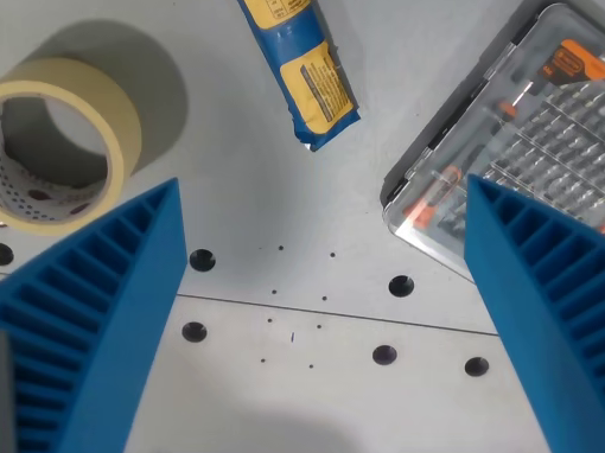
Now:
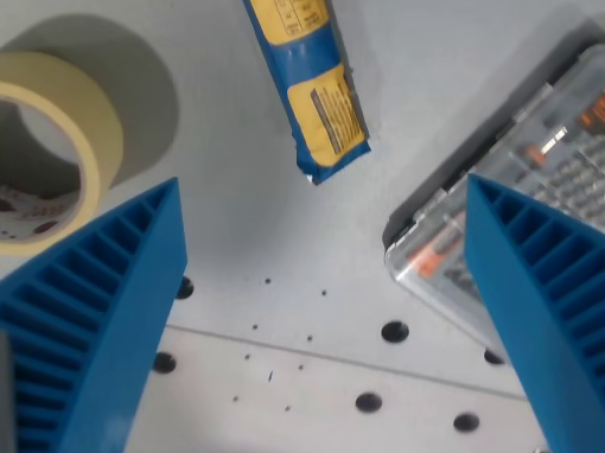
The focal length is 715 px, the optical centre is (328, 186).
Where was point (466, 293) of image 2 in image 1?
[461, 241]
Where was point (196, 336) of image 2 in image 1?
[221, 304]
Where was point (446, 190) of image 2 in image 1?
[432, 148]
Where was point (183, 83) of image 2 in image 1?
[189, 73]
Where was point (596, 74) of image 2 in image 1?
[552, 29]
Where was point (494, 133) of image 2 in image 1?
[469, 93]
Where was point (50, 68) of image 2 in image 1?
[72, 68]
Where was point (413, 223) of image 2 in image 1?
[405, 181]
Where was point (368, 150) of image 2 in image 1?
[358, 118]
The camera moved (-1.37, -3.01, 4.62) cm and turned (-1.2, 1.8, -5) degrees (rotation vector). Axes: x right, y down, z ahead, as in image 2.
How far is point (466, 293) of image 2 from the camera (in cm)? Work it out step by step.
Same point in image 1: (461, 241)
Lens distortion: small
Without the rotation = (461, 241) rotated by (1.2, -1.8, 5) degrees = (433, 236)
Disparity in y = 236 - 293 = -57 px
Pixels from centre = 236 - 186 = 50 px
Depth = (focal length × move down - pixels from centre × move ahead) / disparity = (715 × (-3.01) - 50 × 4.62) / (-57) = (-2152.15 - 231) / (-57) = -2383.15 / (-57) = 41.8 cm
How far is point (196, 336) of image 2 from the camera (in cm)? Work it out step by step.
Same point in image 1: (221, 304)
Lens distortion: small
Without the rotation = (221, 304) rotated by (1.2, -1.8, 5) degrees = (189, 279)
Disparity in y = 279 - 336 = -57 px
Pixels from centre = 279 - 186 = 93 px
Depth = (focal length × move down - pixels from centre × move ahead) / disparity = (715 × (-3.01) - 93 × 4.62) / (-57) = (-2152.15 - 429.66) / (-57) = -2581.81 / (-57) = 45.3 cm
